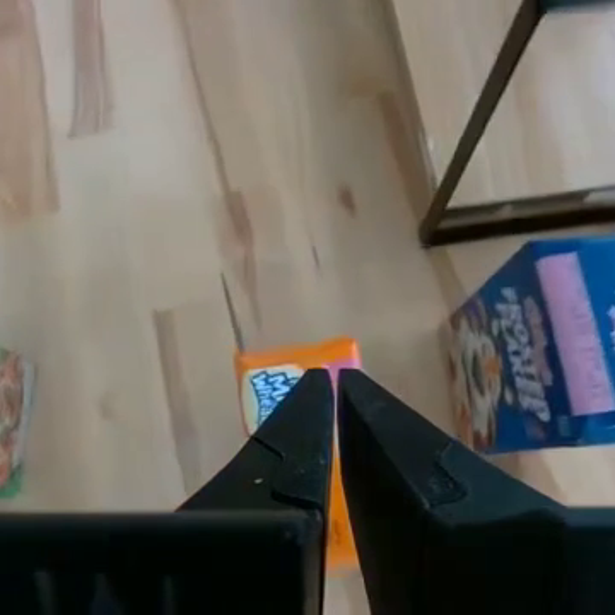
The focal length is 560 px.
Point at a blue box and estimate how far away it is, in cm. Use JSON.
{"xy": [568, 349], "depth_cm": 18.5}
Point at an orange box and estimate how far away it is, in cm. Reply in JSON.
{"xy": [263, 386], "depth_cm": 18.5}
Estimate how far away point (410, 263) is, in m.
0.33
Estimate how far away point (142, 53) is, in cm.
37.5
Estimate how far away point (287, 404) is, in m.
0.09
